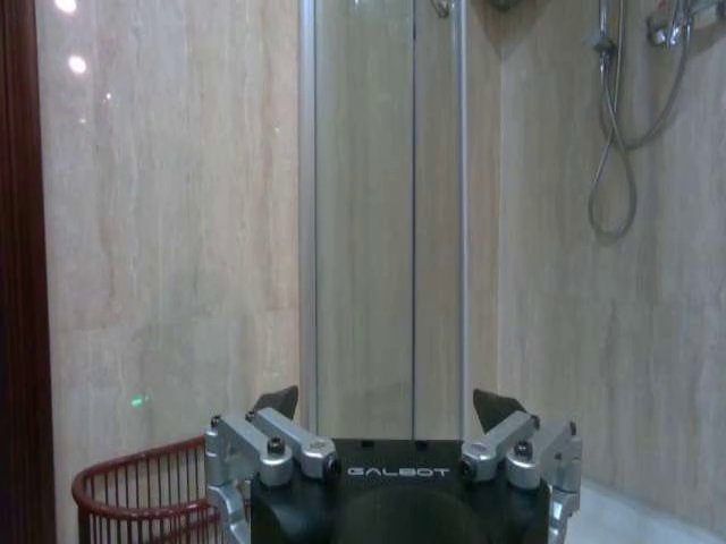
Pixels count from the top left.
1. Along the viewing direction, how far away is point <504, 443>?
0.140 metres.
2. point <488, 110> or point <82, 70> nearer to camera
Point <82, 70>.
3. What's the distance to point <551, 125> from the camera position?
1.279 metres.
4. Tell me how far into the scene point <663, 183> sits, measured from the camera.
1.036 metres.
